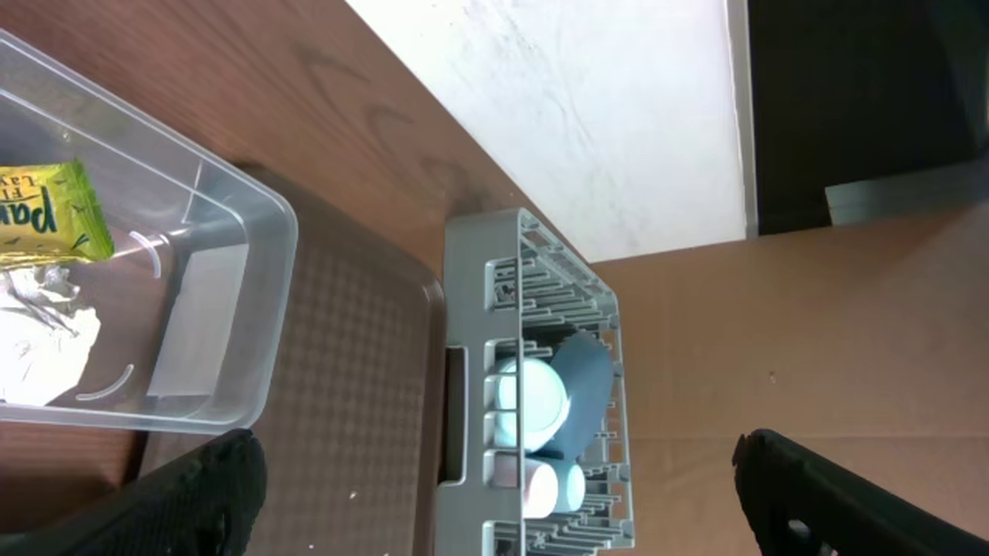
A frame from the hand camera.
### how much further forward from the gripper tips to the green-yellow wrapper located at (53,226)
5.6 inches from the fingertips.

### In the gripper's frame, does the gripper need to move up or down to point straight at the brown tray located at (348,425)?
It's down in the gripper's frame.

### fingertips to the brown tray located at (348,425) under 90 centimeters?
Yes

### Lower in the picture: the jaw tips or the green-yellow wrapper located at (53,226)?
The jaw tips are lower in the picture.

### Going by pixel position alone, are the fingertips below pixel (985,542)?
No.

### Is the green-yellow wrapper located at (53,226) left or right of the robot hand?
I'm going with left.

